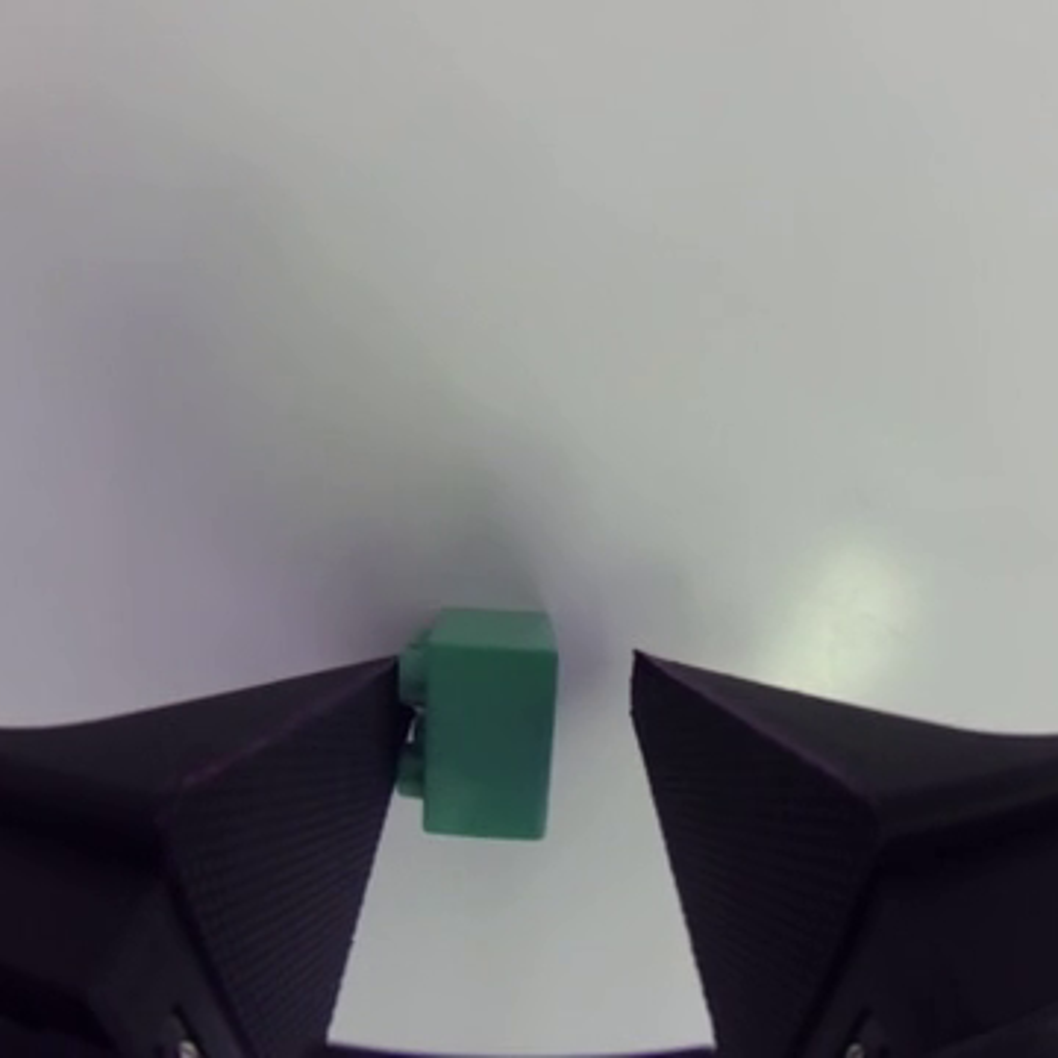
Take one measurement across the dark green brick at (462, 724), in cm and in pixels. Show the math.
Real size: about 2.5 cm
Endpoints: (412, 724), (553, 724)
Apparent size = 553 - 412 = 141 px
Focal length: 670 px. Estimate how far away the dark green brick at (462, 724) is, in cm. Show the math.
Distance = focal length * real size / apparent size = 670 * 2.5 / 141 = 11.9 cm
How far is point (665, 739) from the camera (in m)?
0.10
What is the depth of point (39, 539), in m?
0.12
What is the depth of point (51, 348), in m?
0.12
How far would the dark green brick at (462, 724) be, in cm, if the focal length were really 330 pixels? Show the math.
Distance = focal length * real size / apparent size = 330 * 2.5 / 141 = 5.9 cm
